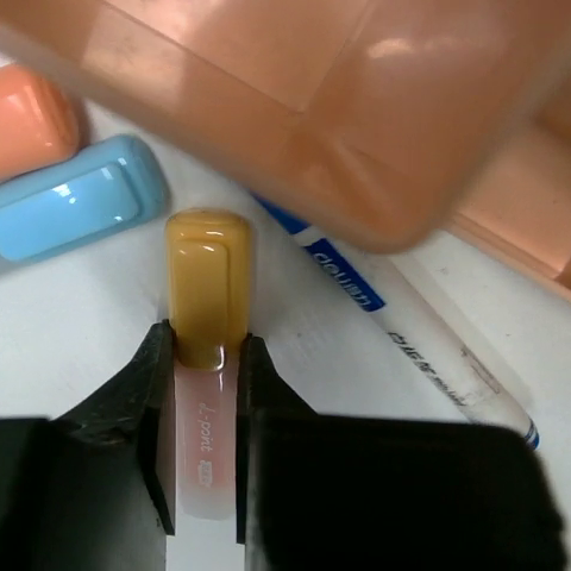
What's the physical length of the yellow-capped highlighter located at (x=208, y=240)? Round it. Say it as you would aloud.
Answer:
Five centimetres
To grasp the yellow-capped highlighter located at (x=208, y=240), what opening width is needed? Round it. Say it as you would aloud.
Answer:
Two centimetres
